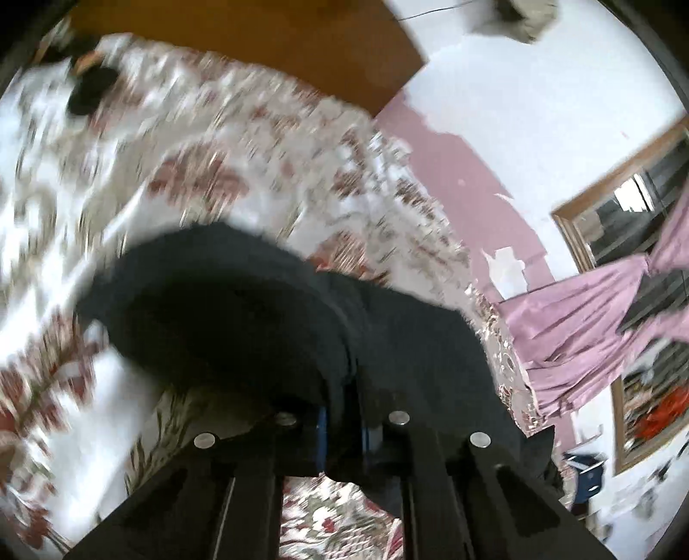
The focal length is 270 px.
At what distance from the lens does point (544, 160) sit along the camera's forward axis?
0.74 meters

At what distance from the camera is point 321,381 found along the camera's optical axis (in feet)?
0.32

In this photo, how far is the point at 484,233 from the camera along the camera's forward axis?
3.224 feet

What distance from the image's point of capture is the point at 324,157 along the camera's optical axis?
21.90 inches

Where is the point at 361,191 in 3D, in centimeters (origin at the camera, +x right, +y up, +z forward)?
(4.8, 25.2, 58.2)

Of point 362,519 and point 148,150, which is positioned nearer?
point 362,519

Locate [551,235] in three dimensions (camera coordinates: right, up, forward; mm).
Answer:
(875, 269, 818)

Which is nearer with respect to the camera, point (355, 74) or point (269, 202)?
point (269, 202)

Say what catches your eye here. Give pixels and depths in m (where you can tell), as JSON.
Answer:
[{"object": "bedspread", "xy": [207, 142], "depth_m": 0.292}, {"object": "black jacket", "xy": [224, 310]}]

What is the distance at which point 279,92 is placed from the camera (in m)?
0.53

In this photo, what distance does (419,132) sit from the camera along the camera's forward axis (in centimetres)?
99.7

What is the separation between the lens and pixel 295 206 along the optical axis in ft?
1.26

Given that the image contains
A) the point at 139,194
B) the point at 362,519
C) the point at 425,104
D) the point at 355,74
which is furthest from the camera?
the point at 425,104

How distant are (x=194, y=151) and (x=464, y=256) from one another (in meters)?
0.78

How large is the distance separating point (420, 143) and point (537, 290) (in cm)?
82.1

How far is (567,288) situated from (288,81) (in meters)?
1.26

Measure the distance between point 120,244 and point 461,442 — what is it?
263mm

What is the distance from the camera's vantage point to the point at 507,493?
0.148 ft
